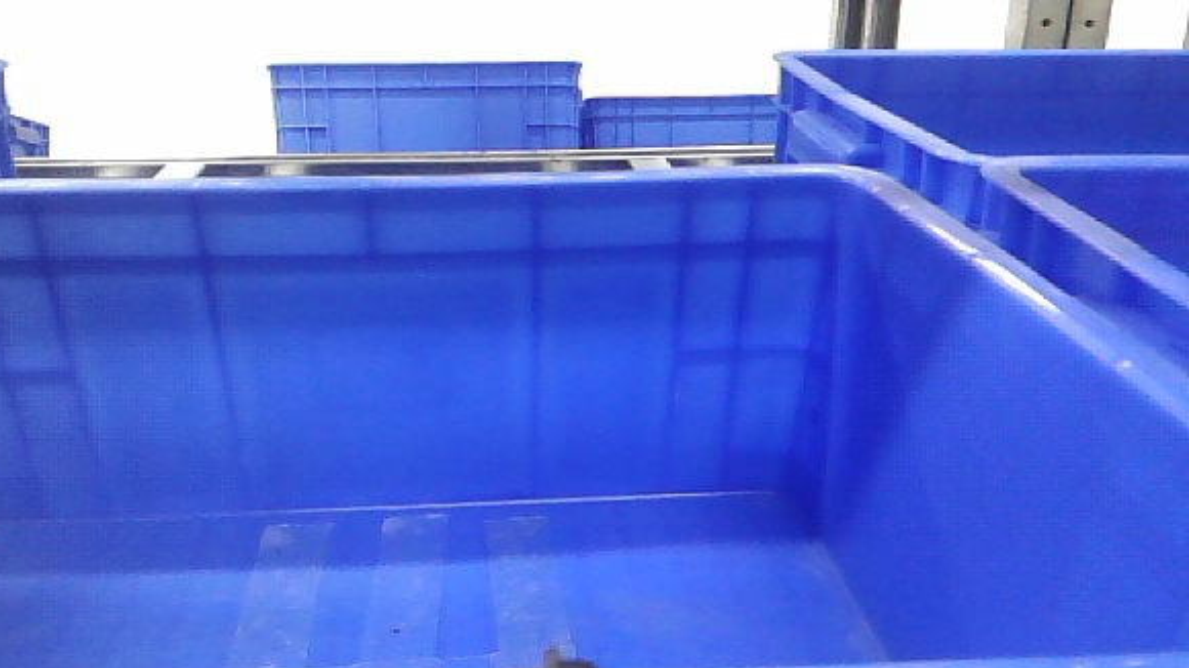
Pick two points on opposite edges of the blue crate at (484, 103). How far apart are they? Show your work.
Real size: about 43.7 cm
Edge pixels: (276, 108), (579, 105)
Apparent size = sqrt((579 - 276)^2 + (108 - 105)^2) = 303 px
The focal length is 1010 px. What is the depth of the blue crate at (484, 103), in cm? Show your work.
Distance = focal length * real size / apparent size = 1010 * 43.7 / 303 = 145.7 cm
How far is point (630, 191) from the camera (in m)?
0.425
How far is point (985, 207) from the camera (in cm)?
42.9
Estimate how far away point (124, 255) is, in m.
0.421
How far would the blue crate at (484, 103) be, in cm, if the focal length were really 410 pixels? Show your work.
Distance = focal length * real size / apparent size = 410 * 43.7 / 303 = 59.1 cm
